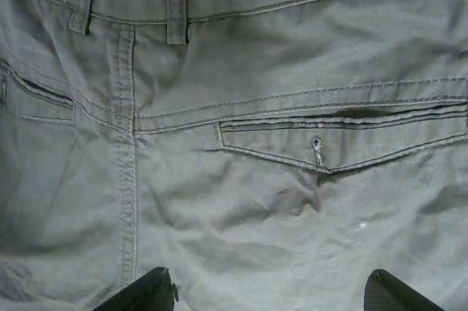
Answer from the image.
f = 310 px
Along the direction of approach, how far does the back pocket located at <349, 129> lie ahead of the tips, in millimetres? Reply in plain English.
The gripper's remaining advance to be level with the back pocket located at <349, 129> is 96 mm.

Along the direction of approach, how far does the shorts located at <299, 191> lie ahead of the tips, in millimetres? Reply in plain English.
The gripper's remaining advance to be level with the shorts located at <299, 191> is 103 mm.

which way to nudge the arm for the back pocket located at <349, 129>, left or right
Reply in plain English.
Relative to my fingers, the back pocket located at <349, 129> is on my right.

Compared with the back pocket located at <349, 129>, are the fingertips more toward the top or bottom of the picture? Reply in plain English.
The fingertips are nearer the bottom of the picture than the back pocket located at <349, 129>.

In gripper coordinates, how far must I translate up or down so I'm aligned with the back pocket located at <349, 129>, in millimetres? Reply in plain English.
In the gripper's frame, the vertical correction needed to align with the back pocket located at <349, 129> is 20 mm up.

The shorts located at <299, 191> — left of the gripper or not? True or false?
False

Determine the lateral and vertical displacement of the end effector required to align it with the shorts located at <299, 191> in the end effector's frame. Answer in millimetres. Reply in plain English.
To center the shorts located at <299, 191> on the tool axis, the gripper moves 19 mm right and 23 mm down.

